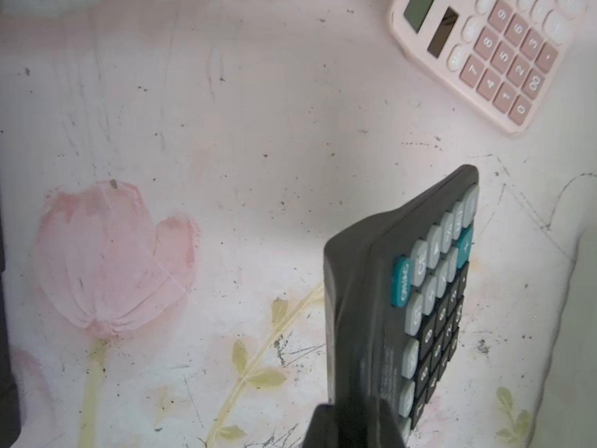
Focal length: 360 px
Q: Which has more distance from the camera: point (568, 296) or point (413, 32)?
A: point (568, 296)
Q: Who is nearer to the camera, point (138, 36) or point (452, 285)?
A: point (452, 285)
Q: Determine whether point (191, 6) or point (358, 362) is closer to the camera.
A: point (358, 362)
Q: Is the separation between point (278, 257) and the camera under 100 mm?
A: no
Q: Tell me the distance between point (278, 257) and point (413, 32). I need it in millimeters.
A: 180
